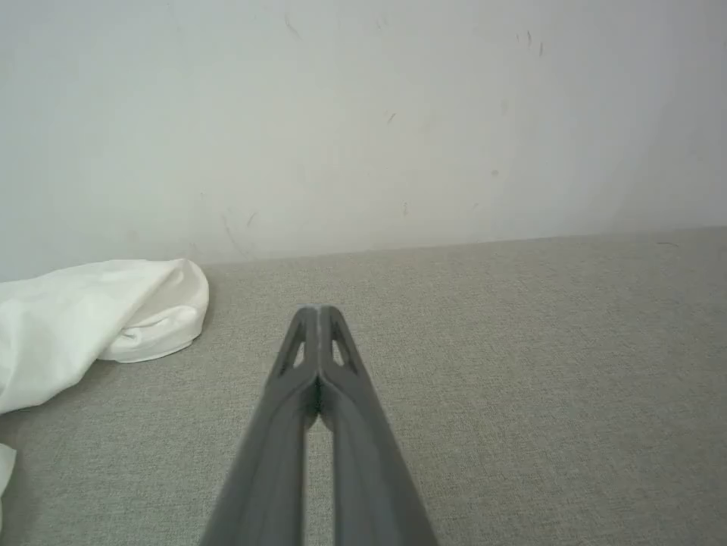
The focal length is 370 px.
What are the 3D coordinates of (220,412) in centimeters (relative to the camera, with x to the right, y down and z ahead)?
(-9.5, 9.3, 24.3)

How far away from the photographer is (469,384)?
0.26 m

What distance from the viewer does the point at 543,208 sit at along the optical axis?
60.1 centimetres

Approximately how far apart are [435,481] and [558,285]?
24.1 cm

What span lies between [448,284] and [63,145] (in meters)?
0.51

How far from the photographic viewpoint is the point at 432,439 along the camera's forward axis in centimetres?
23.0

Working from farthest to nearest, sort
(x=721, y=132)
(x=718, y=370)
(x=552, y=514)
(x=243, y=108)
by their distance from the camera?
1. (x=721, y=132)
2. (x=243, y=108)
3. (x=718, y=370)
4. (x=552, y=514)

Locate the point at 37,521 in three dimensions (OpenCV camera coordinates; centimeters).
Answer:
(-18.0, 13.9, 18.6)

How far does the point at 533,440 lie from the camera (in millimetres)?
232

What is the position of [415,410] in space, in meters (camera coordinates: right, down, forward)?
(0.032, 0.089, 0.246)

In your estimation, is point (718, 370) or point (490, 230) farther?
point (490, 230)

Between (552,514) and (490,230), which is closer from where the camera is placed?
(552,514)

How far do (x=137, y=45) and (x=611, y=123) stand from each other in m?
0.62

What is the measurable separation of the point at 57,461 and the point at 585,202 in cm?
70.3

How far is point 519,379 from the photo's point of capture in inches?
10.57

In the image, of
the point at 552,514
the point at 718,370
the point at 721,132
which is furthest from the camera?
the point at 721,132

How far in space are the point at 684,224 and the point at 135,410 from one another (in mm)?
844

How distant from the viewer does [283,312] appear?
0.33 m

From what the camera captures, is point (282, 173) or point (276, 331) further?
point (282, 173)

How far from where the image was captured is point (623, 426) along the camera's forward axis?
24.1 centimetres

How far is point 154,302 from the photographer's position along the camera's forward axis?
0.30 metres

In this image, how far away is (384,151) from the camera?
50.8 centimetres

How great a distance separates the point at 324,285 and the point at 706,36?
1.921 ft
